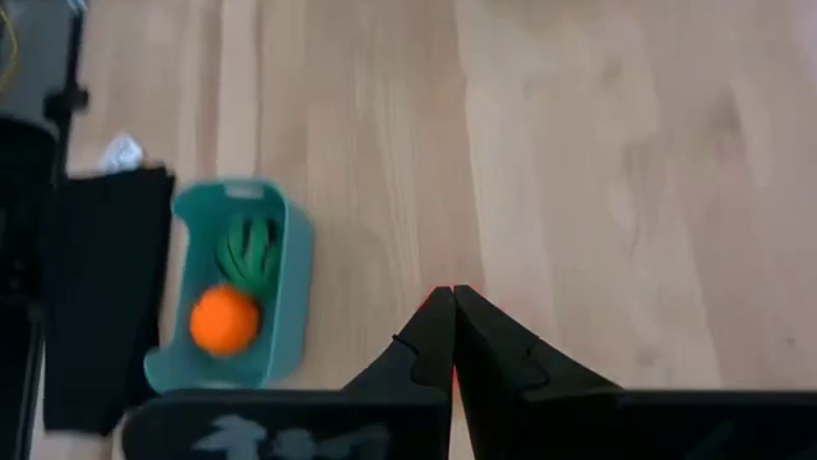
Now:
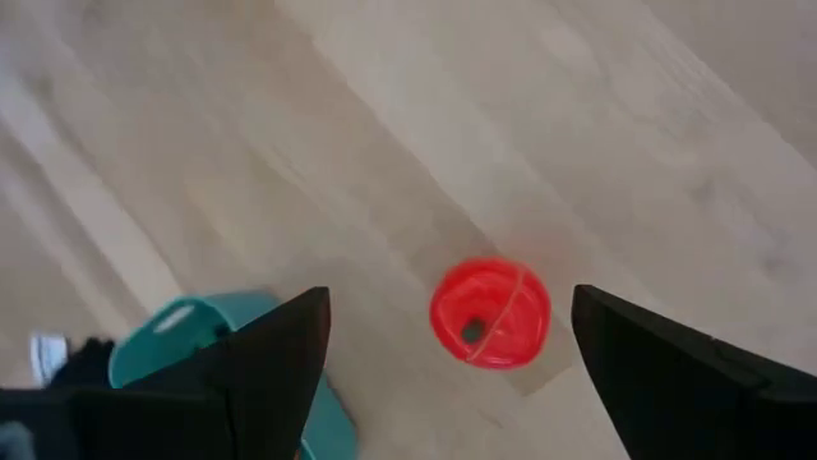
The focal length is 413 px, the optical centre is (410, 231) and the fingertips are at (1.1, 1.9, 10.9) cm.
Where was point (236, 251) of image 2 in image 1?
[311, 174]
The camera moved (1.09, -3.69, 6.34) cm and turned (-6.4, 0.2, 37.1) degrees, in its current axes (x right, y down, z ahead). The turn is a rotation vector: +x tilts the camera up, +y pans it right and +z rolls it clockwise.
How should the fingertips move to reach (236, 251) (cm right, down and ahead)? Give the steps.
Match in image 1: (311, 174)
Lens distortion: small
With the camera's turn undone = (311, 174) rotated by (6.4, -0.2, -37.1) degrees = (279, 203)
Parallax in y = 203 - 251 = -48 px
Pixels from centre = 203 - 231 = -28 px
Depth = (focal length × move down - pixels from centre × move ahead) / parallax = (413 × (-3.69) - (-28) × 6.34) / (-48) = (-1523.97 - (-177.52)) / (-48) = -1346.45 / (-48) = 28.1 cm
Right of the camera = (x - centre x) × depth / focal length = (236 - 410) × 28.1 / 413 = -11.8 cm
Down from the camera = (y - centre y) × depth / focal length = (251 - 231) × 28.1 / 413 = 1.4 cm
Offset = (right, down, depth) - fingertips = (-11.8, 1.4, 28.1) - (1.1, 1.9, 10.9) = (-12.9, -0.5, 17.2) cm
Is that point where the fingertips would close? no
